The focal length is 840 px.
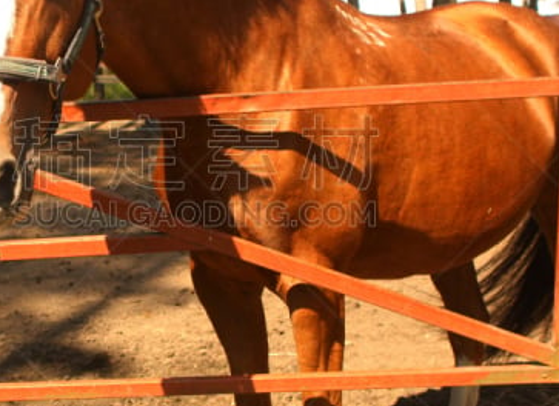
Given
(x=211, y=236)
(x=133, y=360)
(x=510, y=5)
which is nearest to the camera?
(x=211, y=236)

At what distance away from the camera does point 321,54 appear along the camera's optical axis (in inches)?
113

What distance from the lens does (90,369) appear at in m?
4.95

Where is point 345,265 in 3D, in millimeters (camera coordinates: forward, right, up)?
(2902, 221, -211)

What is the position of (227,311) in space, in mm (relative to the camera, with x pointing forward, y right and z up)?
(2999, -190, -386)

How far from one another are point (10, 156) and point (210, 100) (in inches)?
26.7

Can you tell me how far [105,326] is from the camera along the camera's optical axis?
5.62 metres

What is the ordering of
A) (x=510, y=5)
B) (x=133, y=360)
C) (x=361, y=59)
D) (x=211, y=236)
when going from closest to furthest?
(x=211, y=236) < (x=361, y=59) < (x=510, y=5) < (x=133, y=360)

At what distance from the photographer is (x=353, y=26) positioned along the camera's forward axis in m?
3.08

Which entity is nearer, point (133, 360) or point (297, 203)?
point (297, 203)

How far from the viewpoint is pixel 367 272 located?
3211 mm

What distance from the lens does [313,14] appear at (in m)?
2.92

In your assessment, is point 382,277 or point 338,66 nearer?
point 338,66

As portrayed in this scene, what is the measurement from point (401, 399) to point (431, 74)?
208 cm

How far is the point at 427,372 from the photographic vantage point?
2.59 meters

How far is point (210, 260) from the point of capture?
279cm

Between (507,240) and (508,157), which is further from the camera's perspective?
(507,240)

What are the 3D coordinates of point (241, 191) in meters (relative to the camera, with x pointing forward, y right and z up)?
(2.61, -0.12, 0.04)

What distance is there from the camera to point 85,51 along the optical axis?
7.46ft

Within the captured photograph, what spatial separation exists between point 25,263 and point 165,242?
4.86 meters

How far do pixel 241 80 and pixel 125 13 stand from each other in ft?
1.48

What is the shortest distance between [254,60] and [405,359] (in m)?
2.90

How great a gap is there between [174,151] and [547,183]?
6.13 ft
